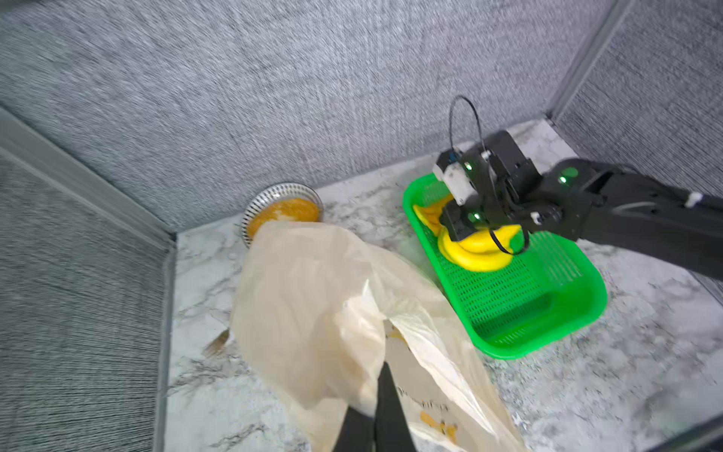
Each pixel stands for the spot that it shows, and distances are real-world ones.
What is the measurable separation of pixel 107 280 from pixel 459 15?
0.873 m

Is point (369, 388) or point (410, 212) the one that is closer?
point (369, 388)

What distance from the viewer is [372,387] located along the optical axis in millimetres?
77

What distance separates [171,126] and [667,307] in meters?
1.056

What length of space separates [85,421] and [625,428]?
0.912 meters

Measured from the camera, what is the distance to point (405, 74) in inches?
22.36

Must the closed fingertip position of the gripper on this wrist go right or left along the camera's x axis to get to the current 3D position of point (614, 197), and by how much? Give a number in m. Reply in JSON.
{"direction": "right", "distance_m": 0.237}

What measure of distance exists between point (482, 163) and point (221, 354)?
22.95 inches

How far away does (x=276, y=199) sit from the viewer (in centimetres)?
66.6

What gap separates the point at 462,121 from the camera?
716mm

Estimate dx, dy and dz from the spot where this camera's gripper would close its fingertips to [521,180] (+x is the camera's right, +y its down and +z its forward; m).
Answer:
(0.189, -0.108, 0.221)

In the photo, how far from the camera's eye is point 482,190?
358 millimetres

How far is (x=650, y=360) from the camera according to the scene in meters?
0.471

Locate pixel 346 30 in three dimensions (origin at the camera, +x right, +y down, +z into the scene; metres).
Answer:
(-0.043, -0.345, 0.466)

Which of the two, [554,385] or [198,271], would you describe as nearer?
[554,385]

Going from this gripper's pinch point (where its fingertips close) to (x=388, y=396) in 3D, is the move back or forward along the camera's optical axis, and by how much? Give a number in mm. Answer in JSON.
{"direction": "back", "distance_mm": 21}

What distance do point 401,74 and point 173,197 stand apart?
0.614m

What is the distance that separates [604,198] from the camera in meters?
0.251

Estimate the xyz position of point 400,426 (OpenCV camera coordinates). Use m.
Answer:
(0.008, 0.046, 0.064)

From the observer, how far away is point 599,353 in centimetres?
48.0

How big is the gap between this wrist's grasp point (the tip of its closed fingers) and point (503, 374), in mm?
495

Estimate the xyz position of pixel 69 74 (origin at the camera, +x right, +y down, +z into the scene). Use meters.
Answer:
(-0.467, -0.226, 0.393)

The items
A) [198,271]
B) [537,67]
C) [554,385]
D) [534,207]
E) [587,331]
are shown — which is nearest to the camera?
[534,207]

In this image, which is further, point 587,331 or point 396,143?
point 396,143

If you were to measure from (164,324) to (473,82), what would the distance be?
35.49 inches

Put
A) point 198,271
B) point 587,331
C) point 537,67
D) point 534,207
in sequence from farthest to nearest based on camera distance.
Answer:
point 537,67
point 198,271
point 587,331
point 534,207

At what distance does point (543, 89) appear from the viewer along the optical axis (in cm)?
72.1
